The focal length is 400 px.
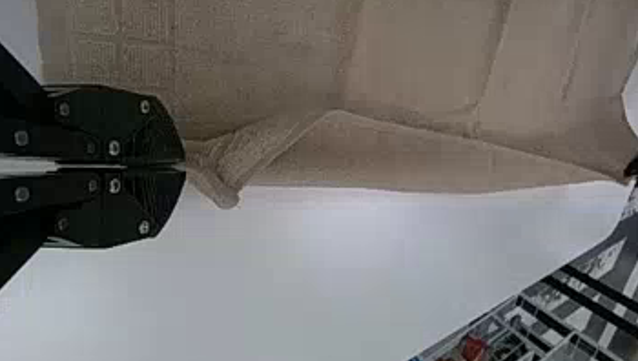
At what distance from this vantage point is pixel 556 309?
370.0 cm

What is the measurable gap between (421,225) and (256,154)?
301 mm

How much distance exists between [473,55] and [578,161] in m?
0.327

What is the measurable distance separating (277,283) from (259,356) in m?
0.092

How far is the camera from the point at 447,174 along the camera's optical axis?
46.5cm

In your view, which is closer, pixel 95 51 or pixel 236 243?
pixel 95 51

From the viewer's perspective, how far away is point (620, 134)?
0.648 meters

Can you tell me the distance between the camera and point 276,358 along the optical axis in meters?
0.454

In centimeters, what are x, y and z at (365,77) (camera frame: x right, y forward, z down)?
(4.5, 37.9, -10.0)

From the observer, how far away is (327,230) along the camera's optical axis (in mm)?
424

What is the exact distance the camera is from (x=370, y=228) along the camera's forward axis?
0.461 metres

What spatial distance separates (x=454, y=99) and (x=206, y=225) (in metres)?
0.302

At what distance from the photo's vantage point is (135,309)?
0.336 metres

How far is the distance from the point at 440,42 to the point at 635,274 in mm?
6119

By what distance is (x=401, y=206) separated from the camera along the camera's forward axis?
0.476 metres

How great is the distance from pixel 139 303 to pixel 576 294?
9.038 feet

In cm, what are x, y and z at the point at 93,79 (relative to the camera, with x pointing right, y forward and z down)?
(-15.3, 26.4, -6.9)

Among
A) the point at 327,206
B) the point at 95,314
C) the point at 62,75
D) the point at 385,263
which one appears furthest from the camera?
the point at 385,263

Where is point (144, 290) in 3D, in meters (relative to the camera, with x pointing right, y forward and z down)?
(-0.146, 0.334, 0.093)

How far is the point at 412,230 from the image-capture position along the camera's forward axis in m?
0.507

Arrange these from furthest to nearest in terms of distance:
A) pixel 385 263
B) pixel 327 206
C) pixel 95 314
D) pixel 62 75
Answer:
pixel 385 263 > pixel 327 206 > pixel 95 314 > pixel 62 75

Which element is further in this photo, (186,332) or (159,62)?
(186,332)
